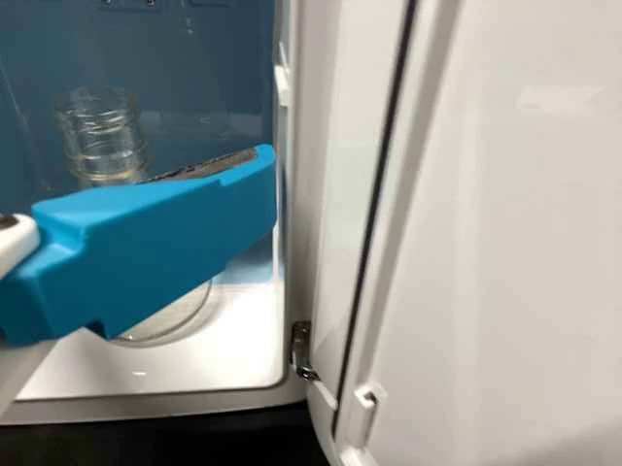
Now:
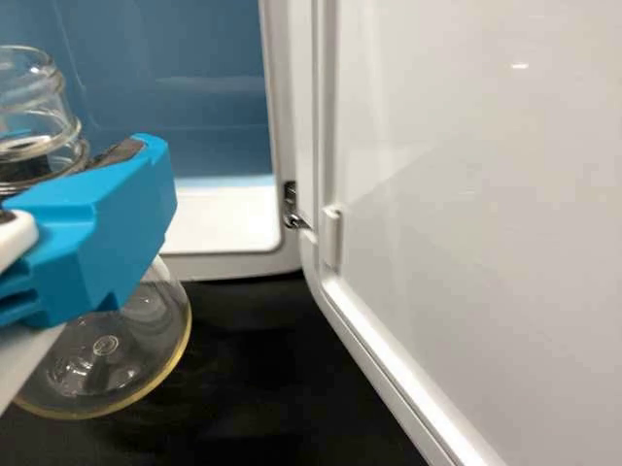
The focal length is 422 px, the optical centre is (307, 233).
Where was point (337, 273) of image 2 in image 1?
[361, 449]
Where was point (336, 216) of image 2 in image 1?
[370, 404]
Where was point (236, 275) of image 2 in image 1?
[226, 411]
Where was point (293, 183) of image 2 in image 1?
[306, 323]
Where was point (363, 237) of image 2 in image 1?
[410, 446]
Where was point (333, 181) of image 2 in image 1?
[369, 362]
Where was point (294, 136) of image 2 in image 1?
[314, 284]
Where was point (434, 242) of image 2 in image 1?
out of view
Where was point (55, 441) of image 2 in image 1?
out of view
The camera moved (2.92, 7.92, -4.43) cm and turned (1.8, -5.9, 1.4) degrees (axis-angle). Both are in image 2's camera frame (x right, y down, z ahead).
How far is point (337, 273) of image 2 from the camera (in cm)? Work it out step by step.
In image 1: (361, 449)
Lens distortion: small
Corrected for the turn = (361, 449) rotated by (-1.8, 5.9, -1.4) degrees = (413, 469)
Parallax in y = 469 - 273 = 196 px
Pixels from centre = 469 - 233 = 236 px
Depth = (focal length × move down - pixels from centre × move ahead) / parallax = (422 × 7.92 - 236 × (-4.43)) / 196 = (3342.24 - (-1045.48)) / 196 = 4387.72 / 196 = 22.4 cm
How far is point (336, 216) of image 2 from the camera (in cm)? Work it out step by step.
In image 1: (370, 404)
Lens distortion: small
Corrected for the turn = (370, 404) rotated by (-1.8, 5.9, -1.4) degrees = (421, 421)
Parallax in y = 421 - 216 = 205 px
Pixels from centre = 421 - 233 = 188 px
Depth = (focal length × move down - pixels from centre × move ahead) / parallax = (422 × 7.92 - 188 × (-4.43)) / 205 = (3342.24 - (-832.84)) / 205 = 4175.08 / 205 = 20.4 cm
